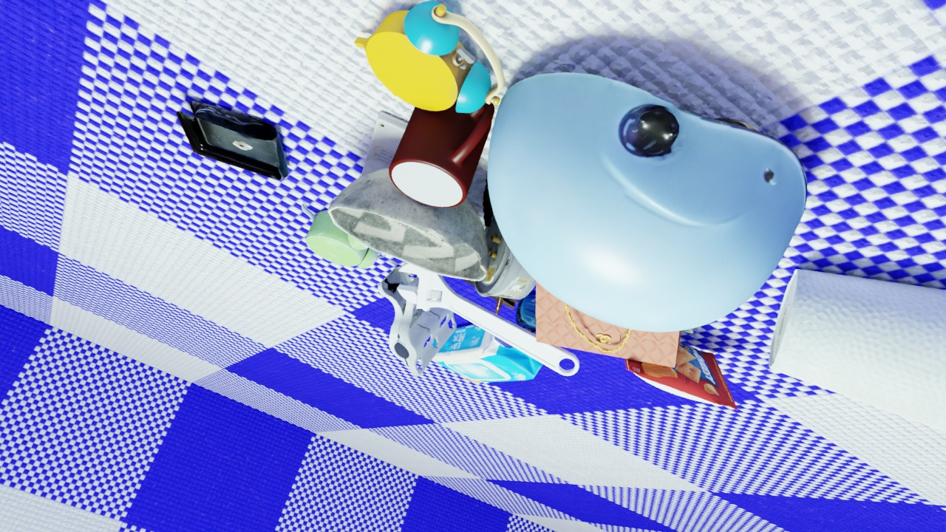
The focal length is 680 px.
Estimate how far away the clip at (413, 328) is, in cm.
98.5
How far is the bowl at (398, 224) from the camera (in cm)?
72.0
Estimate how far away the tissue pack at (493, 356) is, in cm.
113.3
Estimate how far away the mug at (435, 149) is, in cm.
60.6
